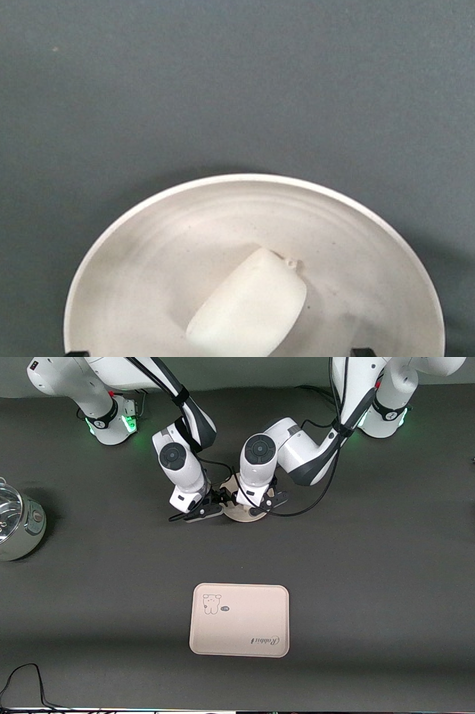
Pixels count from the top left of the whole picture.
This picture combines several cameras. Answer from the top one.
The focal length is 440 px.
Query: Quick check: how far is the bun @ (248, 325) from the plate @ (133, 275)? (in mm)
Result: About 65 mm, straight-line.
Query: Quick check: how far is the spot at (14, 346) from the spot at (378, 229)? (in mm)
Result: About 227 mm, straight-line.
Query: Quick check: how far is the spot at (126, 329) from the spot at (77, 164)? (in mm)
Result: About 92 mm, straight-line.
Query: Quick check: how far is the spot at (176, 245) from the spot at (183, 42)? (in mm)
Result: About 100 mm, straight-line.
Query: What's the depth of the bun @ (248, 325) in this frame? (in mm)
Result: Its depth is about 215 mm.
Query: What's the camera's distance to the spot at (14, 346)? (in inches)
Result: Depth: 10.5 in.
